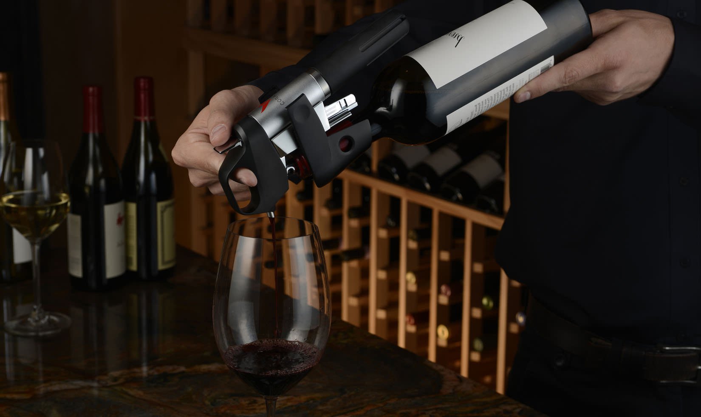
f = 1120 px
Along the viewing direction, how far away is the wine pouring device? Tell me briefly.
Approximately 1.01 m.
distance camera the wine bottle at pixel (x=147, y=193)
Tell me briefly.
Roughly 1.63 m.
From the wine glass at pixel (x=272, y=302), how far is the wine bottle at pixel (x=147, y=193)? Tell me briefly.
Just about 0.68 m.
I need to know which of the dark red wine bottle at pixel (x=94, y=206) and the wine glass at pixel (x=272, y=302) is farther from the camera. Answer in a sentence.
I'd go with the dark red wine bottle.
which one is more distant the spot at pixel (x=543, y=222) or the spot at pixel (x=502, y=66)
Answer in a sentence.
The spot at pixel (x=543, y=222) is the farther one.
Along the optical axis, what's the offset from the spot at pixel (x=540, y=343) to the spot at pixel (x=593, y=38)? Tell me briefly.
About -0.42 m.
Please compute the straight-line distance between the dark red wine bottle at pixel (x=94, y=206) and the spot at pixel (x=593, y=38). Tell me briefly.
Roughly 0.73 m in a straight line.
